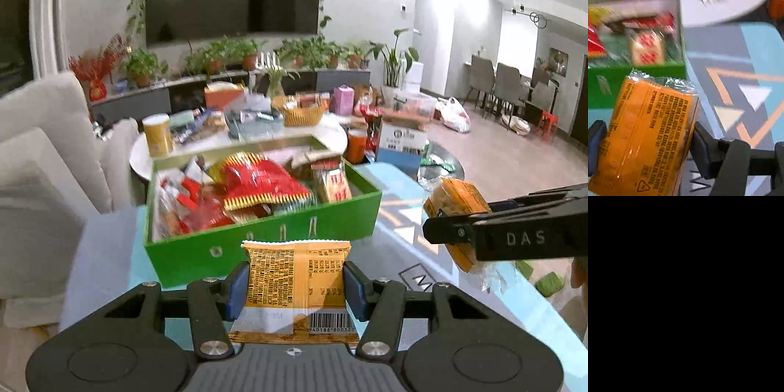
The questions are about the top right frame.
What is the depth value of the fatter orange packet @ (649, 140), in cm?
11.7 cm.
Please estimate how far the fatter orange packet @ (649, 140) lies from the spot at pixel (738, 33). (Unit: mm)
348 mm.
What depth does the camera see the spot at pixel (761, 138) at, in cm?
28.6 cm.
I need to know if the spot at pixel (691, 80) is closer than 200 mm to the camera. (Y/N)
N.
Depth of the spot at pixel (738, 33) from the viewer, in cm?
42.4 cm.
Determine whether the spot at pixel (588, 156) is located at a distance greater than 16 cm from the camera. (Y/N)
N.
